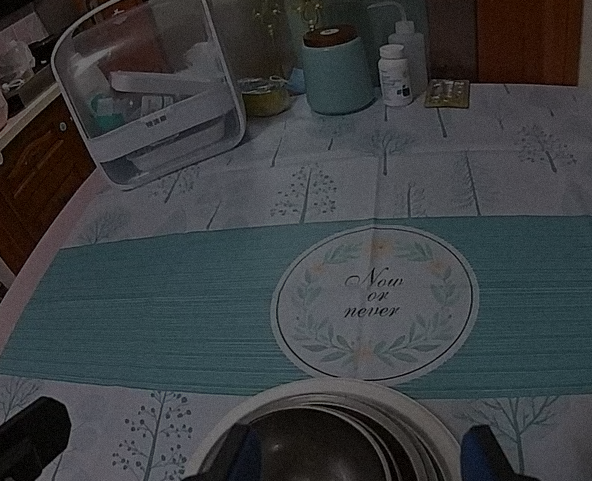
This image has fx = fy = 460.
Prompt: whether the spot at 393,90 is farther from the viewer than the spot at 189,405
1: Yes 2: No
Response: 1

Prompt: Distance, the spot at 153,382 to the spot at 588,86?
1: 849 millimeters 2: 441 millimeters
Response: 1

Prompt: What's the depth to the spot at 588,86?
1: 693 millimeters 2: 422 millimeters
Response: 1

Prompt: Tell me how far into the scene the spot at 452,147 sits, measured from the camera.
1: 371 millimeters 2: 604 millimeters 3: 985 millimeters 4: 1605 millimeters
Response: 2

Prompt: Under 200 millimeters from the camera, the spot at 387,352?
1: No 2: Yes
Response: 1

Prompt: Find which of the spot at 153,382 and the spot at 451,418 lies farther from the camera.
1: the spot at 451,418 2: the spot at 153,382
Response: 2

